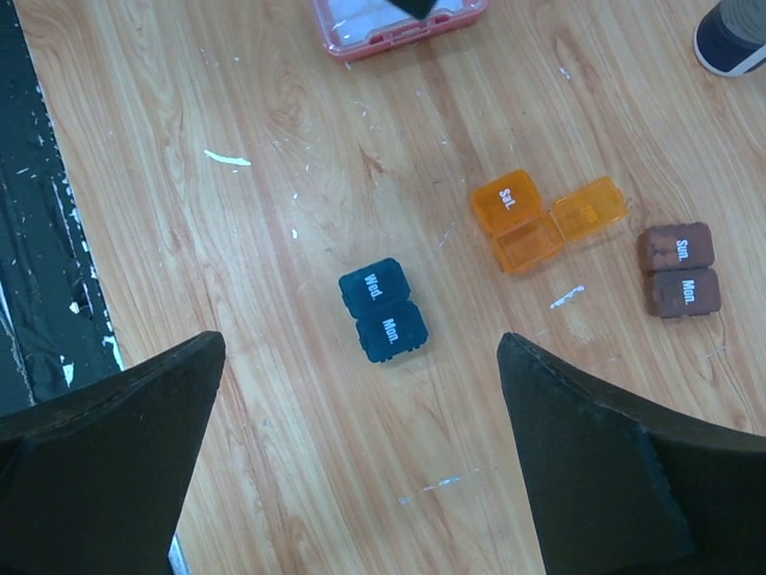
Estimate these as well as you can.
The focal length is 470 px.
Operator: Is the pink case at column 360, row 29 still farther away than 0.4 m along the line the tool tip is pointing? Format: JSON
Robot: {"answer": false}
